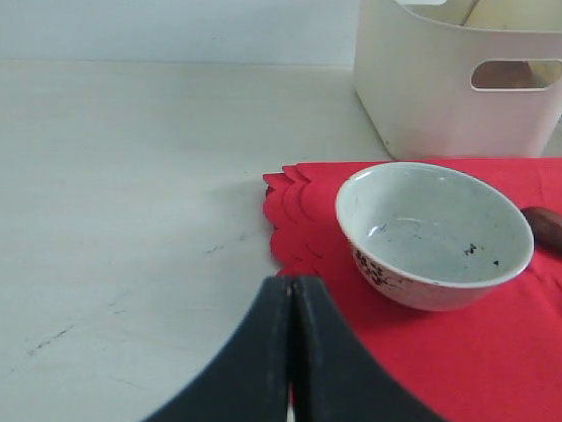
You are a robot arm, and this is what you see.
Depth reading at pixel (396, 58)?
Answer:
42.6 centimeters
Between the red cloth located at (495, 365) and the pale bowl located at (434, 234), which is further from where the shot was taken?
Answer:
The pale bowl
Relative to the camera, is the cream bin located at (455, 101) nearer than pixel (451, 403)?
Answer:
No
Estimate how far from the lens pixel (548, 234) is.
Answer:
38.1 centimeters
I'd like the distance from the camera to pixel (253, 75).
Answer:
62.3 centimeters
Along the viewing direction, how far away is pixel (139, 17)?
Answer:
60.3 centimeters
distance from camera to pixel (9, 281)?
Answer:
34.9 centimeters
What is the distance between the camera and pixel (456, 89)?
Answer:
40.1 centimeters
